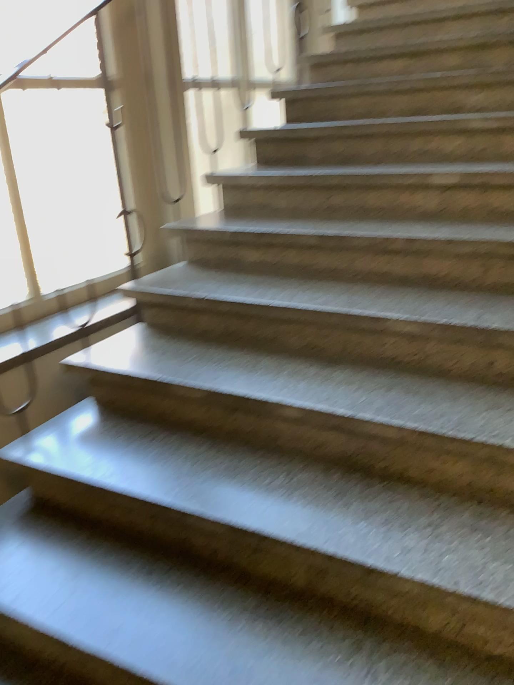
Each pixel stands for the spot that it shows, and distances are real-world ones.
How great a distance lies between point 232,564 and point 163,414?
0.55 m

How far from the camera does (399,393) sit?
5.02 ft

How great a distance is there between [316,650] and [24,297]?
1.69 metres

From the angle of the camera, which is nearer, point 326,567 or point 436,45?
point 326,567

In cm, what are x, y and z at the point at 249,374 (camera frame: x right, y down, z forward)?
(-2, 12, 171)

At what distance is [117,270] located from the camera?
267cm

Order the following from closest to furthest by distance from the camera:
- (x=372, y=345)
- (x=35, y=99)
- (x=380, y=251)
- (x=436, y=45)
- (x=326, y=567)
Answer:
(x=326, y=567)
(x=372, y=345)
(x=380, y=251)
(x=35, y=99)
(x=436, y=45)

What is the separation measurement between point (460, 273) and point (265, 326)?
2.12ft

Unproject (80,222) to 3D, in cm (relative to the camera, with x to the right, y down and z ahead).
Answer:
(-73, -47, 236)

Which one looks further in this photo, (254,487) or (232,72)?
(232,72)

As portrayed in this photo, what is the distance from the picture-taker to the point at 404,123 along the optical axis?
7.88 feet

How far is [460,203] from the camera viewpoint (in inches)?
79.4

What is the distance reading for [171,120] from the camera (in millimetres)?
2580

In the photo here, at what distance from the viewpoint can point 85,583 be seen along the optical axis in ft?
4.57

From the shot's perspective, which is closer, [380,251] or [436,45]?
[380,251]

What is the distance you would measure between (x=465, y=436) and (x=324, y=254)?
91 centimetres

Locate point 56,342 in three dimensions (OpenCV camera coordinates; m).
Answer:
(-0.75, 0.03, 2.13)

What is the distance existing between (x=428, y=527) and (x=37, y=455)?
1143 mm

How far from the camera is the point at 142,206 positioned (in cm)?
225

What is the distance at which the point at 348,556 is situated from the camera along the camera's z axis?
123 cm

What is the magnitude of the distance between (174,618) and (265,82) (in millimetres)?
2850

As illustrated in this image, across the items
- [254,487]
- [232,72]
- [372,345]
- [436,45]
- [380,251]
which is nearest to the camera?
[254,487]

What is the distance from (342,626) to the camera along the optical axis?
48.8 inches
